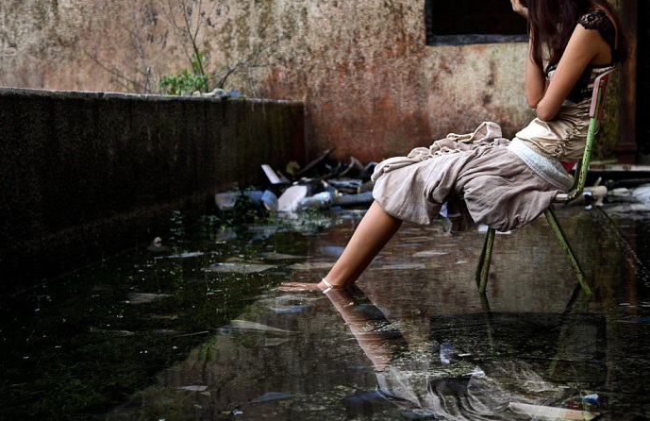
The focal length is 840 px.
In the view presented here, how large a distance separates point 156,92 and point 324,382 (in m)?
7.04

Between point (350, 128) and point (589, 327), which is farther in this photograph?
point (350, 128)

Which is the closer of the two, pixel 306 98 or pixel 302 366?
pixel 302 366

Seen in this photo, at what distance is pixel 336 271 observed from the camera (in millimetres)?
3967

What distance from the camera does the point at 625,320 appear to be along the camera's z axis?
10.6 feet

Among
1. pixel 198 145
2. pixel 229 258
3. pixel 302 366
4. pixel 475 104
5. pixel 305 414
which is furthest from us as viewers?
pixel 475 104

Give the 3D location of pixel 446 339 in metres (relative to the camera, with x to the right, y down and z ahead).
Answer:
(0.44, 0.47, 3.05)

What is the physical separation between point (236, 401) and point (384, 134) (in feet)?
22.7

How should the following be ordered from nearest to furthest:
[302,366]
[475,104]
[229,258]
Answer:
1. [302,366]
2. [229,258]
3. [475,104]

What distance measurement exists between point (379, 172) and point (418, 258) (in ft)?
3.66

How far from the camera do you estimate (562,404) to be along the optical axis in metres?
2.32

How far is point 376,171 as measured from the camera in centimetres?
382

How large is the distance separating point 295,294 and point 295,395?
145 cm

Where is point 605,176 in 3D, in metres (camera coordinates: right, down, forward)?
(2.78, -0.33, 8.28)

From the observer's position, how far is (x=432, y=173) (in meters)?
3.64

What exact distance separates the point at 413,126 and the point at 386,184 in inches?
215

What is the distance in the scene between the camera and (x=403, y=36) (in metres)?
9.03

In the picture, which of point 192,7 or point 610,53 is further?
point 192,7

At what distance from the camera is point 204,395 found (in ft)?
8.23

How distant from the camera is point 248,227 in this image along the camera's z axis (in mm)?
6362

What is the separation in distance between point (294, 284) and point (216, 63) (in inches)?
227

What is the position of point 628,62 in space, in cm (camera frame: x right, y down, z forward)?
(308, -150, 844)

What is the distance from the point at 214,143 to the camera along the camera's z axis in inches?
274
